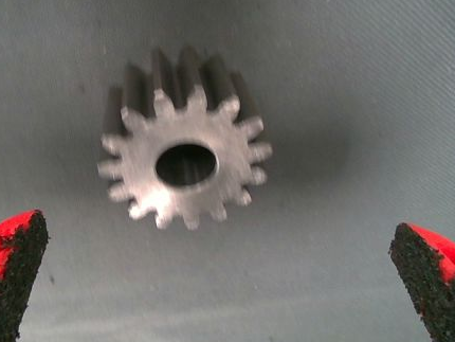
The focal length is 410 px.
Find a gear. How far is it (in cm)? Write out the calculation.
Location: (183, 125)
Edge pixels: (103, 126), (269, 153)
Apparent span = √((269 − 103)² + (153 − 126)²) = 168 px
True span ≈ 4.0 cm
Distance = focal length × true span ÷ apparent span = 410 × 4.0 ÷ 168 = 9.8 cm
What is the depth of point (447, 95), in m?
0.124
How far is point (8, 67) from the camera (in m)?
0.106
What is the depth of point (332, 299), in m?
0.178
